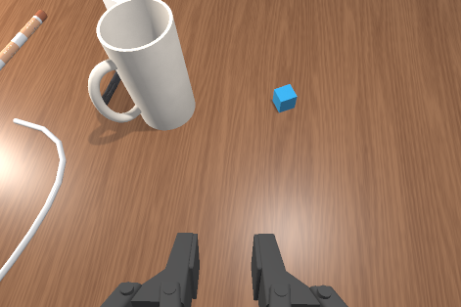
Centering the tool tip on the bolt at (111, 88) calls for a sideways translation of 6 inches left.
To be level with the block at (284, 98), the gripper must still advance 9 inches.
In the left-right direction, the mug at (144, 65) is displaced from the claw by 3 inches left.
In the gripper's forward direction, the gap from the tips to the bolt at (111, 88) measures 10 inches.
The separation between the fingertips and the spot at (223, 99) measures 10 inches.
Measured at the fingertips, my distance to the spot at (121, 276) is 7 inches.
